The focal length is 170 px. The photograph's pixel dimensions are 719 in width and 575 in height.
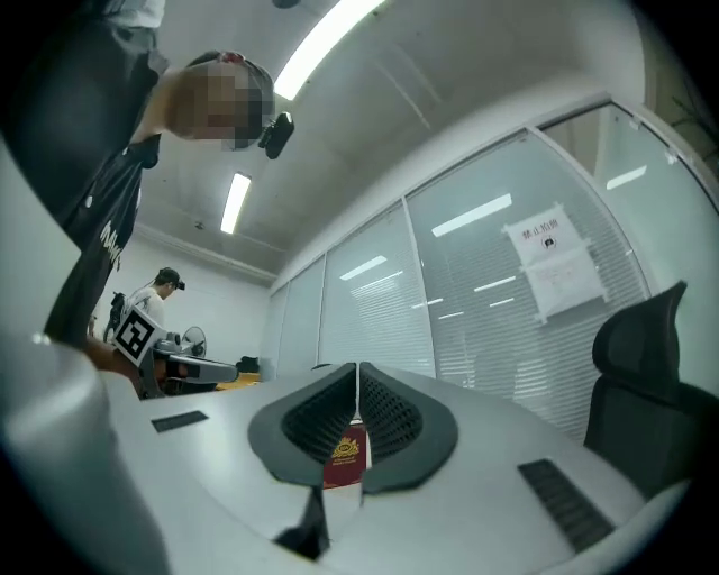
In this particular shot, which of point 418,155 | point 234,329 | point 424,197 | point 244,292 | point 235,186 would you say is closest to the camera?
point 424,197

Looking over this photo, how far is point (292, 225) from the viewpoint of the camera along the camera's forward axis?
10.215ft

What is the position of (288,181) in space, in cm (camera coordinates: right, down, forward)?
(-112.7, -157.5, 231.3)

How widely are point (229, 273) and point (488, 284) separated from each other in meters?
4.17

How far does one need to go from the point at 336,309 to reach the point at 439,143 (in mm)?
1734

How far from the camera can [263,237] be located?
3.36 meters

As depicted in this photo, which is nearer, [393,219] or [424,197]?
[424,197]

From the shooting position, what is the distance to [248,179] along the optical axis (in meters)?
1.50

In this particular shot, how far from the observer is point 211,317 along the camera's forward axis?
2613 mm

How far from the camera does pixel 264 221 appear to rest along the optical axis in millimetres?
2985

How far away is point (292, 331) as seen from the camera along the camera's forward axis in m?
2.04

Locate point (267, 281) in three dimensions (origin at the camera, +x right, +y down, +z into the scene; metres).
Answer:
(-2.115, -0.024, 3.614)

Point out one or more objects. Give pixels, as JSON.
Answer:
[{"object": "red book", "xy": [346, 455]}]

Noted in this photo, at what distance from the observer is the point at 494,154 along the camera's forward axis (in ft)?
2.56

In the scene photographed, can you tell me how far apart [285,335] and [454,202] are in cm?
237.6

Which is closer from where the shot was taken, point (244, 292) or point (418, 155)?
point (418, 155)

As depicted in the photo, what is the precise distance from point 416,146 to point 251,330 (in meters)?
3.94

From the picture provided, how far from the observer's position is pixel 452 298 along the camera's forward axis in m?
0.81
